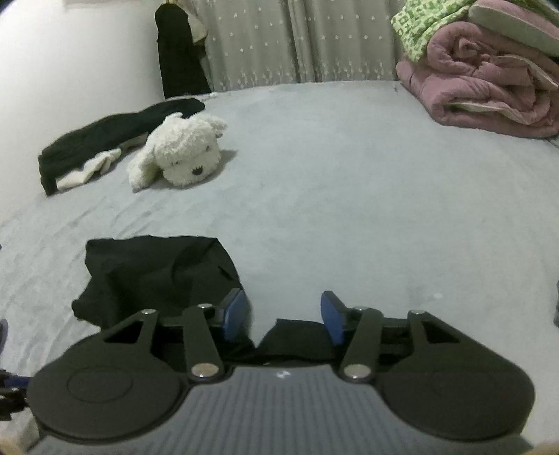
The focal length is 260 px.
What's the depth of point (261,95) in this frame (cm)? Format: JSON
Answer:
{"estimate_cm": 101}
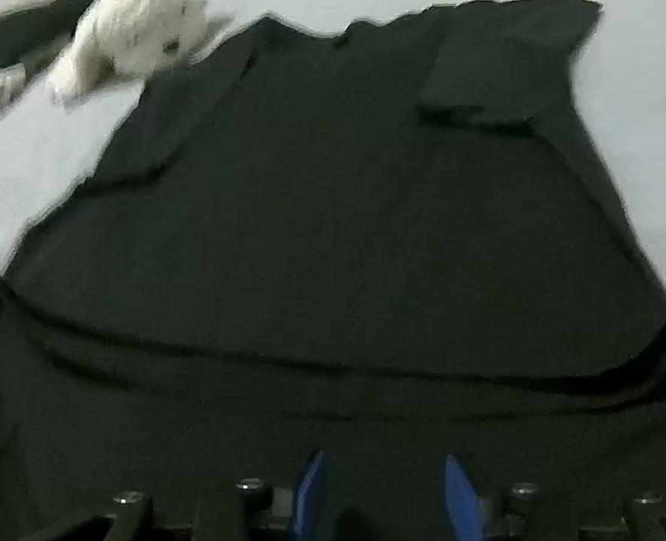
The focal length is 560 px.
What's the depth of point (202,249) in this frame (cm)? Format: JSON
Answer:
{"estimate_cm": 30}
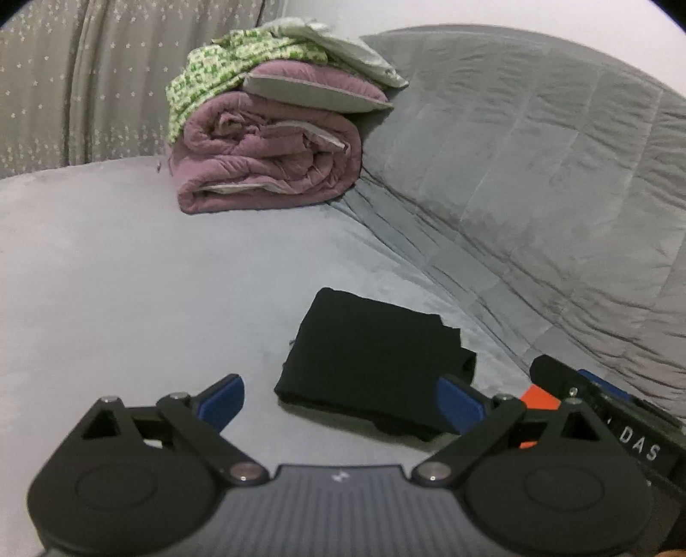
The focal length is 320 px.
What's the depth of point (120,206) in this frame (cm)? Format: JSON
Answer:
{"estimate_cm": 65}
